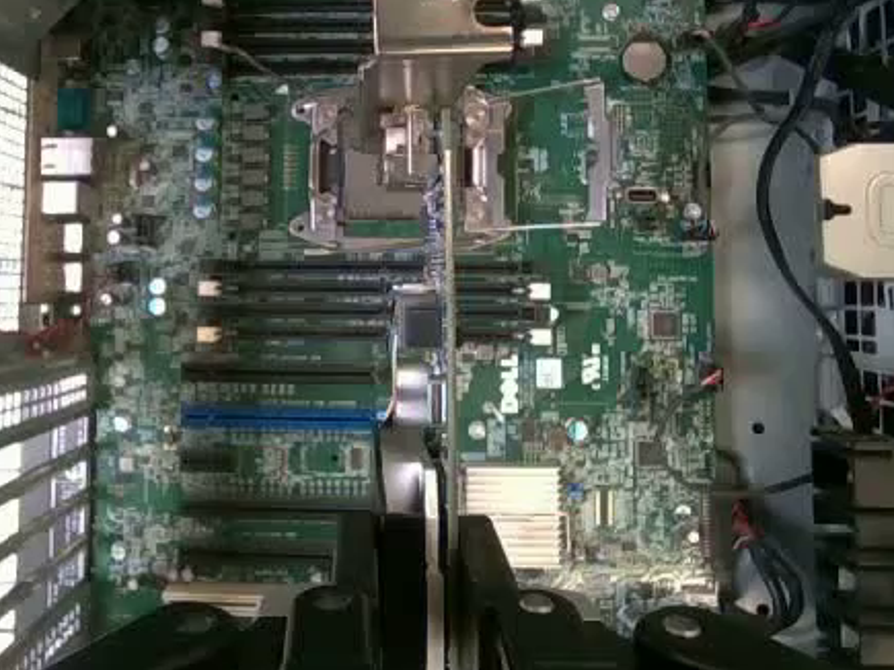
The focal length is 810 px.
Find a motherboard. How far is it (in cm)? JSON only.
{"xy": [264, 321], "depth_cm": 37.4}
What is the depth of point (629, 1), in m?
0.374
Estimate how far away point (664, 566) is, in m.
0.350
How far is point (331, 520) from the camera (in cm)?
36.5
